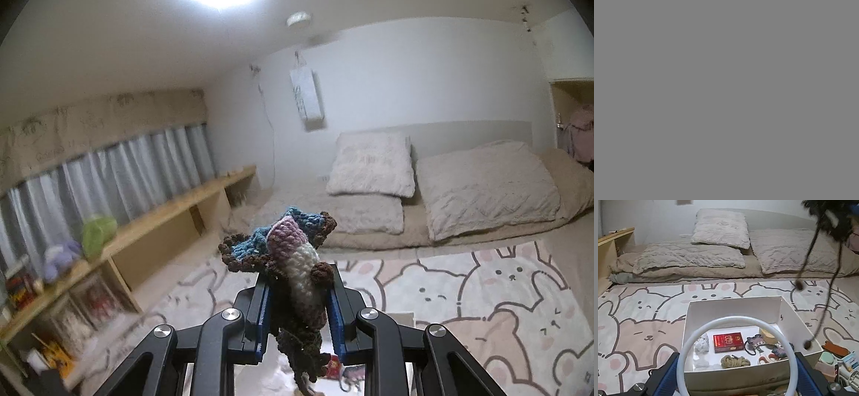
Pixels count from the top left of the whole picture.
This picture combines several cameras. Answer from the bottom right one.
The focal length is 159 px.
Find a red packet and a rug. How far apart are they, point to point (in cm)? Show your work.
Red packet: pixel (728, 342), depth ≈ 46.4 cm
Rug: pixel (616, 331), depth ≈ 47.5 cm
Gap in the image plane ≈ 43.2 cm
Depth gap = 47.5 − 46.4 = 1.1 cm
Total distance = √(gap in the image plane² + depth gap²) = √(43.2² + 1.1²) = 43.2 cm
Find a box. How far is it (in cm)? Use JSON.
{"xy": [799, 326], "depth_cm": 42.1}
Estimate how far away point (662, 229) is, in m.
1.050
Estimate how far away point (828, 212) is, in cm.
14.3
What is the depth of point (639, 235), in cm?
102.1
